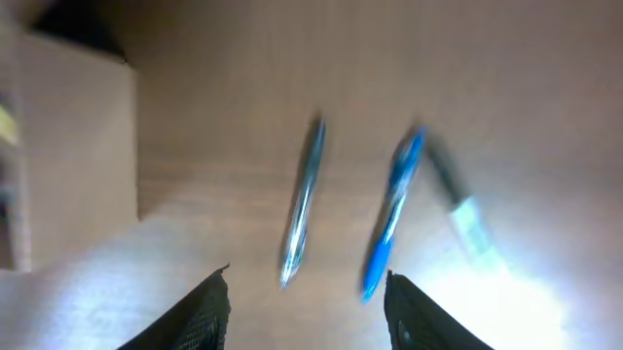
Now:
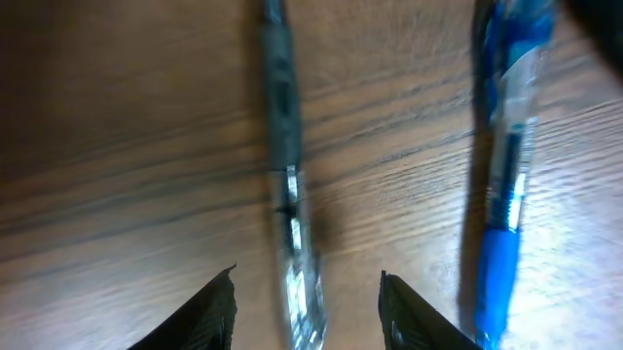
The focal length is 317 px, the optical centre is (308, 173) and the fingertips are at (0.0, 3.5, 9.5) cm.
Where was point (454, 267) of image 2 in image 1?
[360, 256]
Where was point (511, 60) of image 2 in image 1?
[402, 177]
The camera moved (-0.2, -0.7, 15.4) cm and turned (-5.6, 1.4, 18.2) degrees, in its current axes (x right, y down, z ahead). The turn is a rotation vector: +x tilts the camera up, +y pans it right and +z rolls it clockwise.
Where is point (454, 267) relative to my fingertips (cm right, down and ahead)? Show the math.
In image 1: (360, 256)
Lens distortion: small
Corrected for the turn = (360, 256) rotated by (5.6, -1.4, -18.2) degrees = (369, 205)
Disparity in x = 369 − 454 = -85 px
Pixels from centre = 369 − 308 = 61 px
Depth = (focal length × move right − pixels from centre × move ahead) ÷ disparity = (317 × (-0.2) − 61 × 15.4) ÷ (-85) = (-63.4 − 939.4) ÷ (-85) = -1002.8 ÷ (-85) = 11.8 cm
Right of the camera = (x − centre x) × depth ÷ focal length = (454 − 308) × 11.8 ÷ 317 = 5.4 cm
Down from the camera = (y − centre y) × depth ÷ focal length = (267 − 173) × 11.8 ÷ 317 = 3.5 cm
From the fingertips = (right, down, depth) − fingertips = (5.4, 3.5, 11.8) − (0.0, 3.5, 9.5) = (5.4, 0.0, 2.3) cm
Between the fingers? no
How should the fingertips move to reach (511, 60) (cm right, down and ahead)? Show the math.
In image 1: (402, 177)
Lens distortion: small
Corrected for the turn = (402, 177) rotated by (5.6, -1.4, -18.2) degrees = (386, 118)
Disparity in x = 386 − 511 = -125 px
Pixels from centre = 386 − 308 = 78 px
Depth = (focal length × move right − pixels from centre × move ahead) ÷ disparity = (317 × (-0.2) − 78 × 15.4) ÷ (-125) = (-63.4 − 1201.2) ÷ (-125) = -1264.6 ÷ (-125) = 10.1 cm
Right of the camera ≈ 6.6 cm
Down from the camera ≈ -3.7 cm
From the fingertips = (right, down, depth) − fingertips = (6.6, -3.7, 10.1) − (0.0, 3.5, 9.5) = (6.6, -7.2, 0.6) cm
Between the fingers? no
